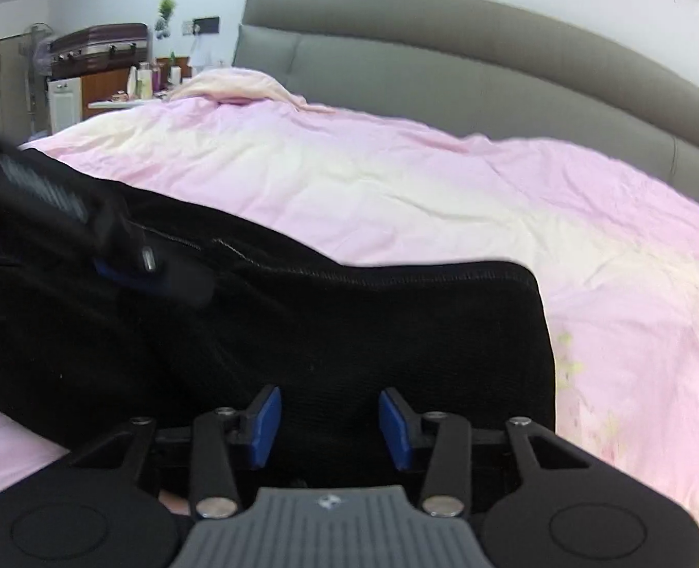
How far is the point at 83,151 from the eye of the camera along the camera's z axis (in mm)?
489

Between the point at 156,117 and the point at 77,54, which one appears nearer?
the point at 156,117

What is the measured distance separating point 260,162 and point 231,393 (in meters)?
0.403

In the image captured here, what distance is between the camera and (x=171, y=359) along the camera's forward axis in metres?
0.145

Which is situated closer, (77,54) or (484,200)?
(484,200)

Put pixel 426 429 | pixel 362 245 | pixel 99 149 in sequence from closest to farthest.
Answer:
pixel 426 429 < pixel 362 245 < pixel 99 149

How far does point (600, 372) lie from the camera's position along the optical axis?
0.729 ft

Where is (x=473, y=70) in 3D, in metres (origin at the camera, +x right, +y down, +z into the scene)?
(0.363, -0.624, 0.958)

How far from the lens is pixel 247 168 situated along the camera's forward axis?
1.524ft

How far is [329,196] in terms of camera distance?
424mm

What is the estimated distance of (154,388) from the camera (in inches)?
5.61

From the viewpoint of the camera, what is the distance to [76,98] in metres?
1.297

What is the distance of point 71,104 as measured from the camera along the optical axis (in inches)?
52.15

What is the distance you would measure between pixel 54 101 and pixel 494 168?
2.030m

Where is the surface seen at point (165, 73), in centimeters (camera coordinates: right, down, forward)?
(-83.7, -98.9, 144.8)

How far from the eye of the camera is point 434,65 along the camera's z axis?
99.1 centimetres

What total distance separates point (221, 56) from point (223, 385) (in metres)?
1.699

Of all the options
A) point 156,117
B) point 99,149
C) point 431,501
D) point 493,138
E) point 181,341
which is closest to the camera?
point 431,501

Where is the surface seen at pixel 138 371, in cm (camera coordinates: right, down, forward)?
(-9.0, 3.7, 14.4)

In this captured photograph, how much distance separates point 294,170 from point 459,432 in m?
0.444

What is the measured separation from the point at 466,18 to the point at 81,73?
1.648m

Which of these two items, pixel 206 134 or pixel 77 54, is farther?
pixel 77 54

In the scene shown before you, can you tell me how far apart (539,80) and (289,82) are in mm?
783
